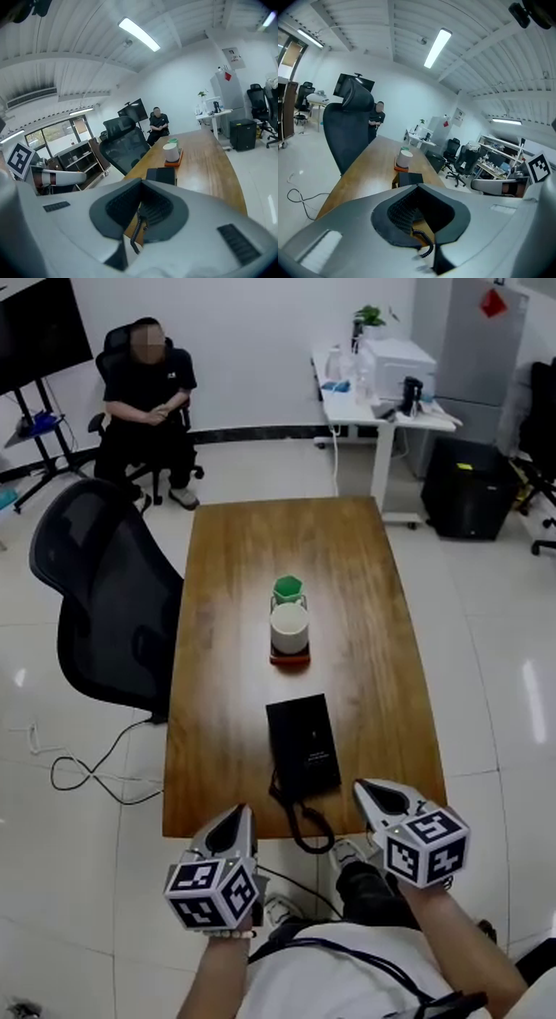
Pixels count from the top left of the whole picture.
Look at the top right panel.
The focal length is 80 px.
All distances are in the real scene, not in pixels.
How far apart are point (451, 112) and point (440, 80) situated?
114.1cm

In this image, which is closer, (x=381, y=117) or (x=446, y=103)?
(x=381, y=117)

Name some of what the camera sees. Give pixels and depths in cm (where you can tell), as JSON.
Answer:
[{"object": "cord", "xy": [431, 246]}, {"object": "telephone", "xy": [409, 178], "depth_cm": 31.8}]

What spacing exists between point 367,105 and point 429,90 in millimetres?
2497

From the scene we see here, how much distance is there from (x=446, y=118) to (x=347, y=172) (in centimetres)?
237.9

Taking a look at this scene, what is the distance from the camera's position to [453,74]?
193.3 centimetres

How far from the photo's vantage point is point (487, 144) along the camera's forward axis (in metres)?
3.144

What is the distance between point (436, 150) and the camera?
8.044 feet

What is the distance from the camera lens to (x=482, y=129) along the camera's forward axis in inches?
123.47

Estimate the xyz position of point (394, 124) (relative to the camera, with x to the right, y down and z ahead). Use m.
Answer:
(-0.701, -0.450, 2.473)

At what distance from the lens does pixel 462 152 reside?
1.913m

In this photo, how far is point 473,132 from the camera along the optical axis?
3028 mm

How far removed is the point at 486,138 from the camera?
3.092m

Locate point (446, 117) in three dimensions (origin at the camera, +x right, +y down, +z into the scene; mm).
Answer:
(867, -645, 2284)

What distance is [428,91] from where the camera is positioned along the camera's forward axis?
96.51 inches

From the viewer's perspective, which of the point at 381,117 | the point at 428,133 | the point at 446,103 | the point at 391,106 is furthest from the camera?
the point at 446,103

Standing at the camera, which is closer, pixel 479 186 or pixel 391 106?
pixel 479 186

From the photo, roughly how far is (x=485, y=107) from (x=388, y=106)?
3598 millimetres
